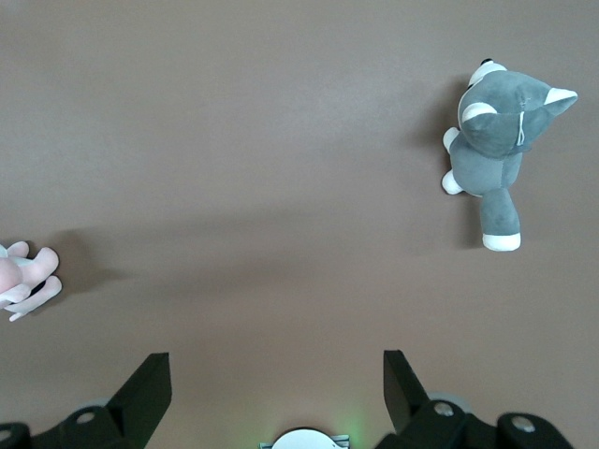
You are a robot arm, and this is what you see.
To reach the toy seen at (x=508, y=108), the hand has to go right.
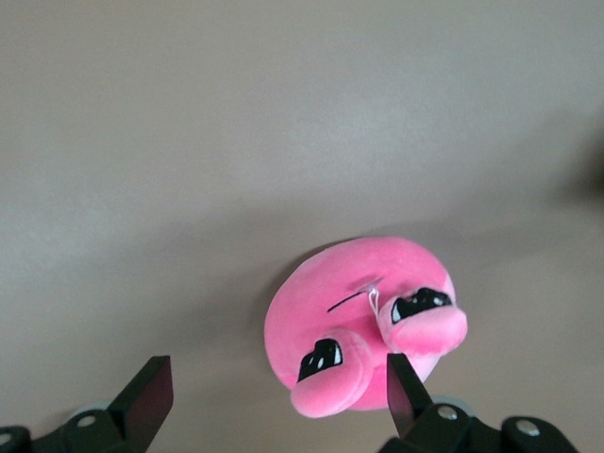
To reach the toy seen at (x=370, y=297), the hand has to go right.
